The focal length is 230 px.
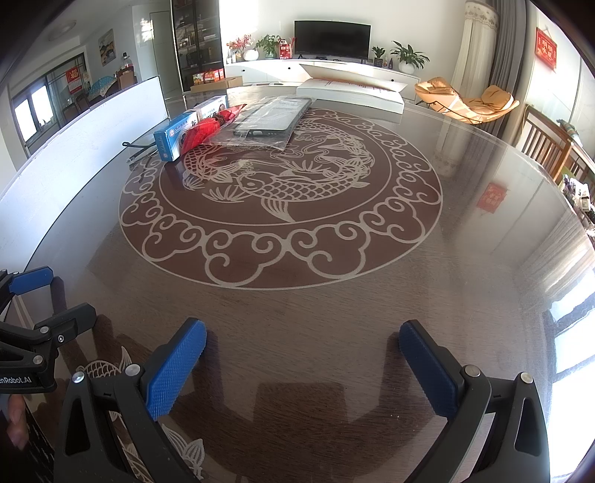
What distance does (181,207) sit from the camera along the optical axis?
0.572 ft

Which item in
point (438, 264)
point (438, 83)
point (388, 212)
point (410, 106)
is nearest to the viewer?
point (438, 264)

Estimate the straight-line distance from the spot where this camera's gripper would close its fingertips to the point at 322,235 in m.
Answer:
0.06

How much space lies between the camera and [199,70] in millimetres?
2180

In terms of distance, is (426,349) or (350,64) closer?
(426,349)

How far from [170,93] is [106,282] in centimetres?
453.7

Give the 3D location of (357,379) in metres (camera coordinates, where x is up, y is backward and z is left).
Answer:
(-0.062, -0.100, -0.028)

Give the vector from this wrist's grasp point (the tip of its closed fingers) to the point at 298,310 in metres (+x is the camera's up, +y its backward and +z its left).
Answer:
(0.006, 0.006, 0.003)

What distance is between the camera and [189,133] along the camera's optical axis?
216 mm

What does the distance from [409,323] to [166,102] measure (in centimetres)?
76.0

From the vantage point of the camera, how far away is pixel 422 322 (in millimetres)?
117

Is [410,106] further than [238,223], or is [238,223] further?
[410,106]

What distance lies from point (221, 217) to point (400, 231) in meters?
0.14

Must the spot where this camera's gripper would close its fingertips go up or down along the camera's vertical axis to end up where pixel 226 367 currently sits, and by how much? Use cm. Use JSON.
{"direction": "down", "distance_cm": 2.1}

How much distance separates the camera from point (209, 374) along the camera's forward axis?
10.0 centimetres

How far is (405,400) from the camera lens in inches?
3.58

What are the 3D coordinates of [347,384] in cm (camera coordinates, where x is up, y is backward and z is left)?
(-6.4, -9.9, -2.3)

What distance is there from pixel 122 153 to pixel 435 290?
1.504 ft

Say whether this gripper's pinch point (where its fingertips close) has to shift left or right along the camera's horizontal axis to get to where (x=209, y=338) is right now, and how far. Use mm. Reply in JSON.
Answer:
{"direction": "left", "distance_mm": 51}

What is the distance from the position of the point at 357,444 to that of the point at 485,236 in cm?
19.4

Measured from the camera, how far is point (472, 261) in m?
0.14

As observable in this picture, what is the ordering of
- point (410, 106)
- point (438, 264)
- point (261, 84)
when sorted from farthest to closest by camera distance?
point (261, 84) > point (410, 106) > point (438, 264)

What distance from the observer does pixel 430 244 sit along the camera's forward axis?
151 millimetres

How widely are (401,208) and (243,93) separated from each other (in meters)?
0.47

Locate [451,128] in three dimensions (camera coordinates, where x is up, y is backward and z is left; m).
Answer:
(0.251, -0.330, -0.298)

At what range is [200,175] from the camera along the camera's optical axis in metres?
0.20

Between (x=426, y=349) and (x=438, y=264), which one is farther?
(x=438, y=264)
